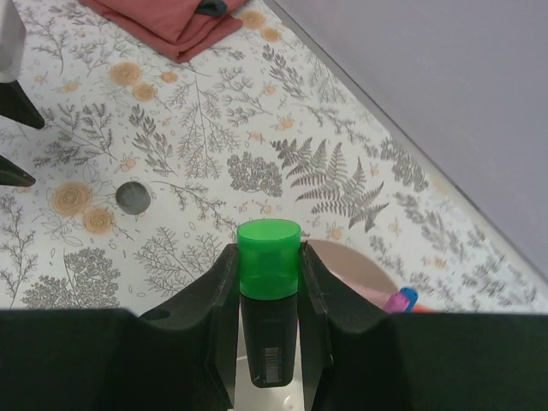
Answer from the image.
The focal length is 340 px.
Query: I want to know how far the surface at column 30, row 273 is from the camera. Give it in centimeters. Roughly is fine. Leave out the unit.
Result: 32
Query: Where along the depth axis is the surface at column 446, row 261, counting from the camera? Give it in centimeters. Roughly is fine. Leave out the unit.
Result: 37
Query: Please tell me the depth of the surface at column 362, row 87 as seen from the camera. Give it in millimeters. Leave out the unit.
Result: 481
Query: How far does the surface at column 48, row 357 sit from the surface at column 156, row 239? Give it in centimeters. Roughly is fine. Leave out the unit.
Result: 33
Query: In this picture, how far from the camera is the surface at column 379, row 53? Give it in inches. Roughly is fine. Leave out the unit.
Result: 17
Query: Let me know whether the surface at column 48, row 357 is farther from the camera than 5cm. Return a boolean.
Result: false
